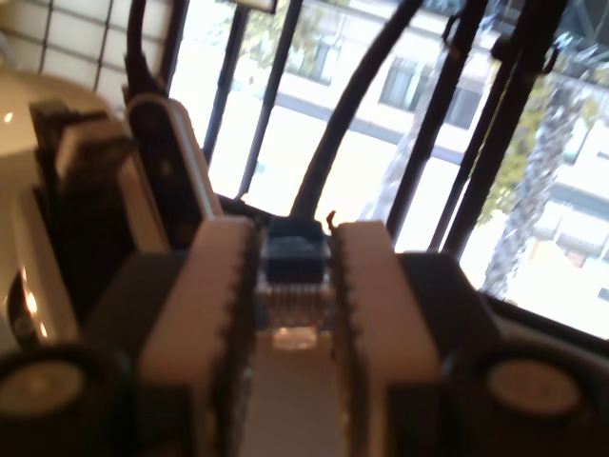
Query: Find the distance between pixel <261, 158> and pixel <601, 268>. Answer in m. A rough figure will do. Number only.
Result: 1.8
Query: Find the distance between pixel <436, 192> and pixel <206, 401>. Answer in m. A rough figure will do. Number only.
Result: 2.8
Query: Find the distance between pixel <207, 16> and pixel <491, 158>. Answer in m. A rough figure will do. Number only.
Result: 1.4
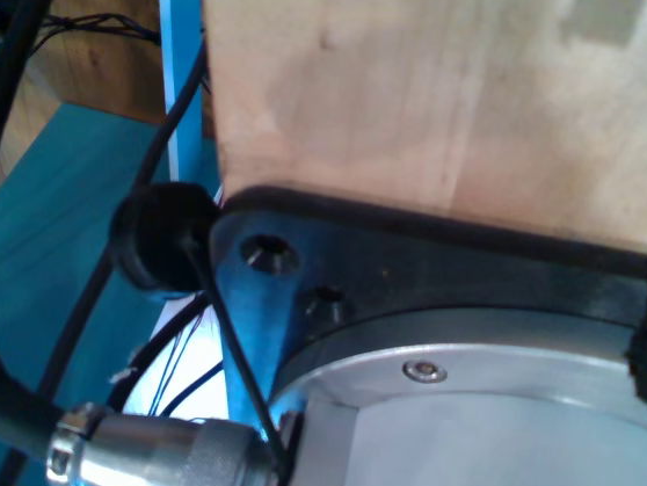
Query: Find the distance between the arm base plate at <424, 275> and pixel <124, 50>. Answer in m. A rough figure will do. Number only.
Result: 1.2
Query: Find the distance between pixel <211, 428> and pixel <500, 20>. Answer in m. A rough figure will do. Number only.
Result: 0.1
